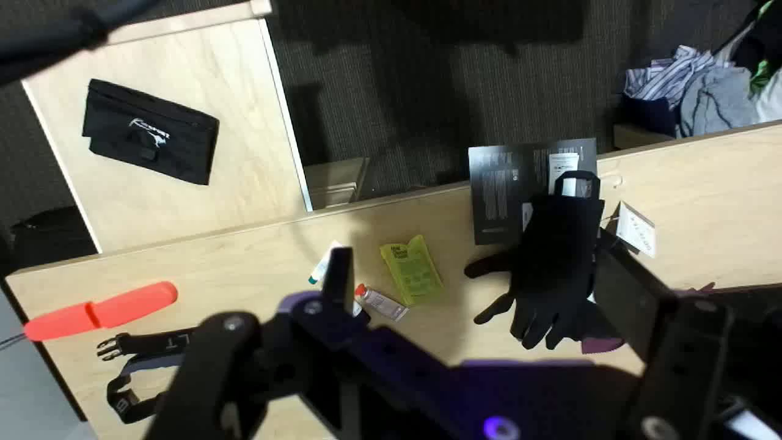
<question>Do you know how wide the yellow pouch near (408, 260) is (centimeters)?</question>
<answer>Just about 5.7 cm.</answer>
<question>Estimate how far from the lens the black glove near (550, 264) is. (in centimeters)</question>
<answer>54.9 cm, roughly.</answer>
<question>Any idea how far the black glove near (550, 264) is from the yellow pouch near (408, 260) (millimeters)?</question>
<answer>Somewhere around 181 mm.</answer>
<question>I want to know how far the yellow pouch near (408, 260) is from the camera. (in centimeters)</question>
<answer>That's 60.6 cm.</answer>
